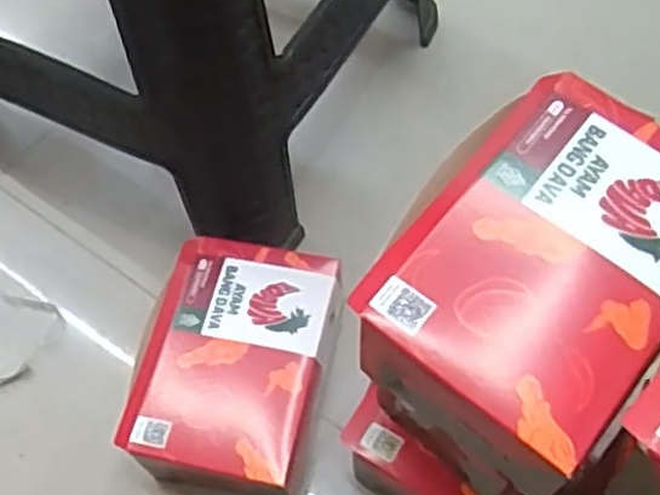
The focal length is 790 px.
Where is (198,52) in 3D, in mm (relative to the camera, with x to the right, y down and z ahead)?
(-85, -126, 510)

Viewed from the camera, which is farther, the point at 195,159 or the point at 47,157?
the point at 47,157

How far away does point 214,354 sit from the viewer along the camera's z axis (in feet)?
1.81

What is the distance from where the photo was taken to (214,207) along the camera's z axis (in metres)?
0.61

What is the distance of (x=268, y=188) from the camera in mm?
612

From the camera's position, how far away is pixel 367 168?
2.414ft

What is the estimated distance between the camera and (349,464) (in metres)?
0.57

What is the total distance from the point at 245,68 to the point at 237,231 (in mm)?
159

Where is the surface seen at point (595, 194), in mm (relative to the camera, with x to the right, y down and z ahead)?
(124, -25, 368)

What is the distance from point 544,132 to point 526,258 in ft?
0.23

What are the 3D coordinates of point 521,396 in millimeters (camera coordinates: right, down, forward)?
(80, 63, 328)

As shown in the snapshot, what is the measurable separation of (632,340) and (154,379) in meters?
0.33

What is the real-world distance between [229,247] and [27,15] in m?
0.46

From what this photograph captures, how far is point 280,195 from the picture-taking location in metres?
0.62

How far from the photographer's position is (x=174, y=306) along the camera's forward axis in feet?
1.89

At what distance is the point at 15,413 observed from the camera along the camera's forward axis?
0.61 m

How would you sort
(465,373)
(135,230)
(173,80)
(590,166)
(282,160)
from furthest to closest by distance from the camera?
(135,230) → (282,160) → (173,80) → (590,166) → (465,373)

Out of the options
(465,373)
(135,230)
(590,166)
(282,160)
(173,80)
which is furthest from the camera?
(135,230)

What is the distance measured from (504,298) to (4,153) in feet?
1.86

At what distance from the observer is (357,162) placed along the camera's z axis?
2.427 feet

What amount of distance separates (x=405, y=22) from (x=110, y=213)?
13.65 inches

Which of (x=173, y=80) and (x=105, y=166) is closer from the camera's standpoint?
(x=173, y=80)

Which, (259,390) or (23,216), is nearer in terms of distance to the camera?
(259,390)
